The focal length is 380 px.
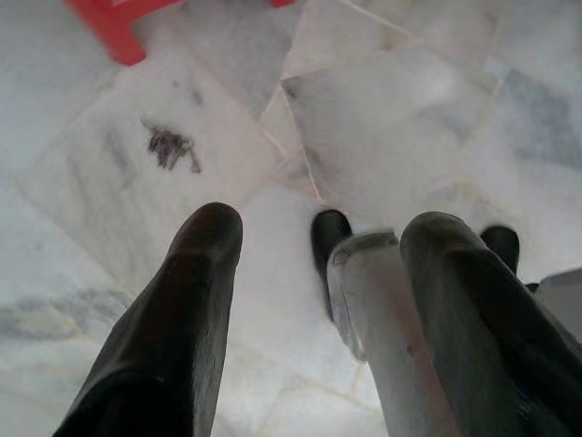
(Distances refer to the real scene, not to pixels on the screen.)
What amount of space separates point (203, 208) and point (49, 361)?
75.3 cm

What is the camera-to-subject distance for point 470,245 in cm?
8.1

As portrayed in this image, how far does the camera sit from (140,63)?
652mm

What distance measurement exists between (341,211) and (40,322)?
1.858 ft

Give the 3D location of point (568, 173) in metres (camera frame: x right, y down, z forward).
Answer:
(0.465, -0.076, 0.631)

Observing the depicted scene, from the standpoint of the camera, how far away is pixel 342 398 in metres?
0.66

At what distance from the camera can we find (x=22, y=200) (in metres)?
0.67

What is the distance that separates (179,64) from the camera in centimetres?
64.9

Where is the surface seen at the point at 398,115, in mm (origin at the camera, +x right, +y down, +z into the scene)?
(181, -173, 638)

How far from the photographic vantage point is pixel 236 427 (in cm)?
67.1

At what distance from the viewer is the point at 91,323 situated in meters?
0.67

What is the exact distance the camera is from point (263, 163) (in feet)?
2.12

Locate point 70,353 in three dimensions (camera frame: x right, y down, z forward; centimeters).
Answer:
(-39.2, 23.9, 67.6)

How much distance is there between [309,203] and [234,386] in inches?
13.55

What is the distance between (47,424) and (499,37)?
1039 mm

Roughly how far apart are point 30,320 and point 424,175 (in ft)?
2.41

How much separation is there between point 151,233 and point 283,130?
28.9 centimetres

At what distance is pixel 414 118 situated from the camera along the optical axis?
63.7cm
